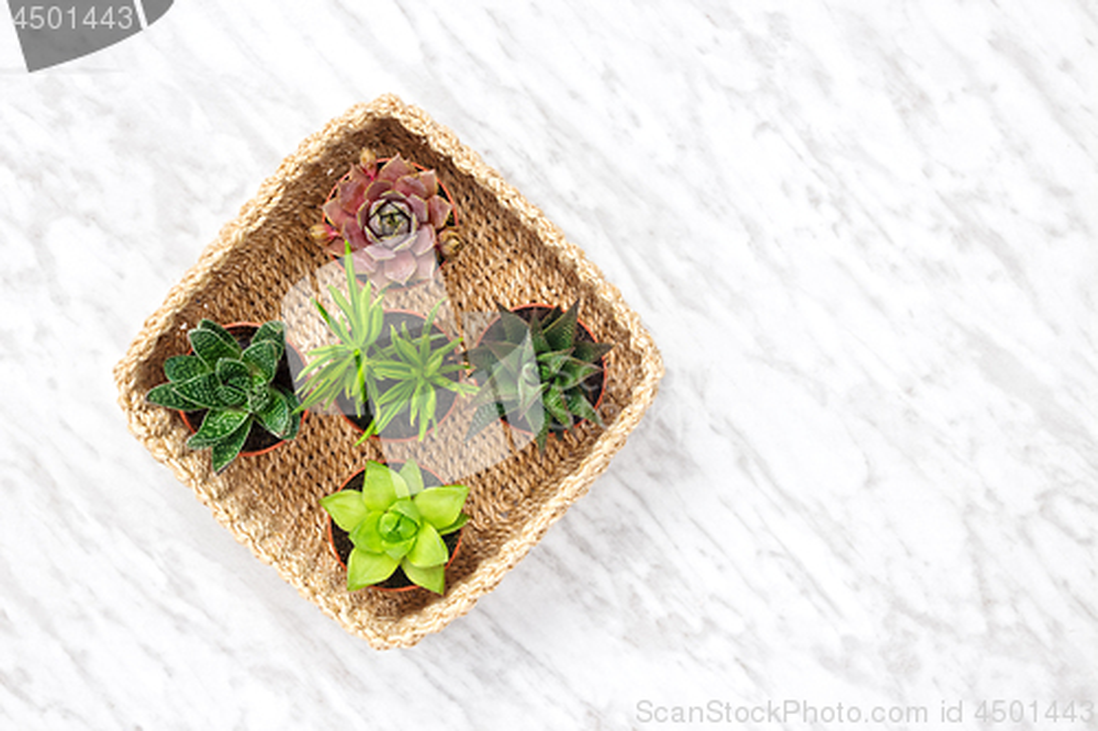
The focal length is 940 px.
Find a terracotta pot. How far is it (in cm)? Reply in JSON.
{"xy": [337, 527], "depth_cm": 41.1}
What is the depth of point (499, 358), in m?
0.378
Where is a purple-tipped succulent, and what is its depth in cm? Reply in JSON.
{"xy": [387, 220], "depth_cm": 38.7}
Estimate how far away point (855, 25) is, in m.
0.450
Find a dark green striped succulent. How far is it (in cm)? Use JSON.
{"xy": [229, 389], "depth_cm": 37.8}
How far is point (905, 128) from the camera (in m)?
0.453
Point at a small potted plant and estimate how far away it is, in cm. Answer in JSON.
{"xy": [383, 365], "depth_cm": 37.2}
